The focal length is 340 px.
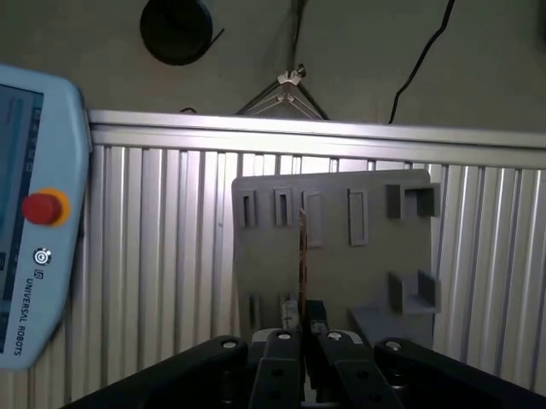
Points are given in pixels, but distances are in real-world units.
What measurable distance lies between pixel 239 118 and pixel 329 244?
16.2 centimetres

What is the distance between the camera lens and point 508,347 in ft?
1.21

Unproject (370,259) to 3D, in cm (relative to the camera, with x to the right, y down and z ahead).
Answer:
(10.2, 5.4, 35.4)

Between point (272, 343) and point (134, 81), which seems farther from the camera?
point (134, 81)

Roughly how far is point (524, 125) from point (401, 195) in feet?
3.75

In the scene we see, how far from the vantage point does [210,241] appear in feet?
1.18

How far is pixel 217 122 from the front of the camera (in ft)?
1.15

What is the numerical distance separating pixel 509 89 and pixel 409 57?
14.19 inches

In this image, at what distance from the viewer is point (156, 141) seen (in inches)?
13.80

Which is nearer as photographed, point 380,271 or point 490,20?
point 380,271

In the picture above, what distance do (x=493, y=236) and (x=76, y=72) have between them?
4.241 feet

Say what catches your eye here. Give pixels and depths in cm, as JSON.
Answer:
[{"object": "grey tray", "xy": [333, 273], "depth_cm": 35.4}, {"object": "red button", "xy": [41, 210], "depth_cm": 30.3}]

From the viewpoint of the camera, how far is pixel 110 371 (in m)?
0.37

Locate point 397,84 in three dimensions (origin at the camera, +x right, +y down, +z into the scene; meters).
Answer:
(0.414, -0.414, 1.124)

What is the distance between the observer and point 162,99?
113.7 centimetres

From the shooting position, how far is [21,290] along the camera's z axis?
32.6 cm

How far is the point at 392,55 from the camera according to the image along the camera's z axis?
111.7cm
